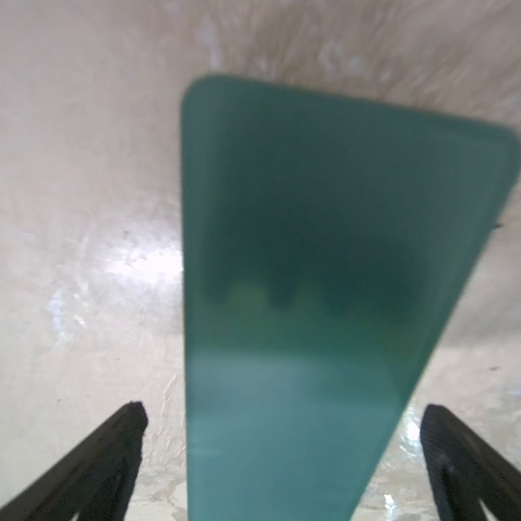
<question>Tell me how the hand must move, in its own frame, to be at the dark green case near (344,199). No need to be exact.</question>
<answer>2 cm to the right, 6 cm up, 2 cm forward</answer>
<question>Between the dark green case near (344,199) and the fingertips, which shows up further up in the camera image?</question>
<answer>the dark green case near (344,199)</answer>
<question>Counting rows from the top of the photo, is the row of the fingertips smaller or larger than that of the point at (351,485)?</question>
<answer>smaller</answer>
